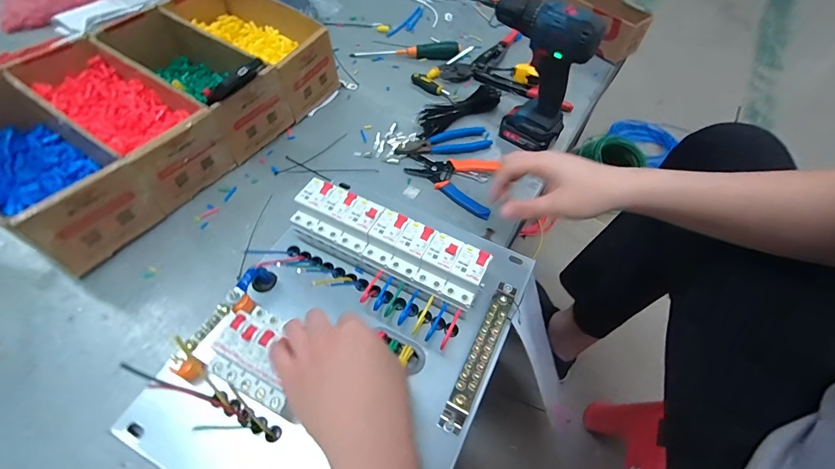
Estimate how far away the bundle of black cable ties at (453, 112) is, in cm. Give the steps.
Opposite edges: (420, 126), (500, 91)
True size across the line of sight ≈ 15.8 cm
Apparent size = √((500 - 420)² + (126 - 91)²) = 87 px
Focal length ≈ 380 px
Depth = focal length · true size / apparent size = 380 · 15.8 / 87 = 69.0 cm
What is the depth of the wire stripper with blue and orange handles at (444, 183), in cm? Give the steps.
Opposite edges: (408, 154), (496, 170)
True size across the line of sight ≈ 14.2 cm
Apparent size = √((496 - 408)² + (170 - 154)²) = 89 px
Depth = focal length · true size / apparent size = 380 · 14.2 / 89 = 60.6 cm
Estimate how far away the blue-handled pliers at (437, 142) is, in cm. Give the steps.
Opposite edges: (394, 151), (492, 141)
True size across the line of sight ≈ 16.8 cm
Apparent size = √((492 - 394)² + (151 - 141)²) = 99 px
Depth = focal length · true size / apparent size = 380 · 16.8 / 99 = 64.5 cm
